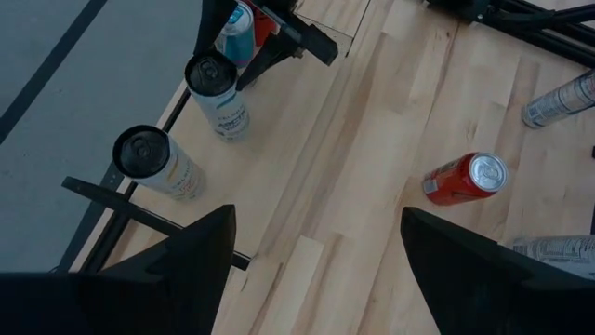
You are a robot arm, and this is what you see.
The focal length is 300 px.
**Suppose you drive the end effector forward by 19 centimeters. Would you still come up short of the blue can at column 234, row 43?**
Yes.

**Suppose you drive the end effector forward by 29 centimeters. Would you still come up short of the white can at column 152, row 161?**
No.

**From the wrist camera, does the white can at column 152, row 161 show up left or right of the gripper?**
To bring the tool in line with the white can at column 152, row 161, nudge it left.

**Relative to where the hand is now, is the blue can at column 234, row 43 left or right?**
To line up with the blue can at column 234, row 43, the gripper must shift left.

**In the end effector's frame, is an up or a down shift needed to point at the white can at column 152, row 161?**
For pointing at the white can at column 152, row 161, the required vertical shift in the tool frame is down.

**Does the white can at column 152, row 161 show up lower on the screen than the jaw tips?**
No.

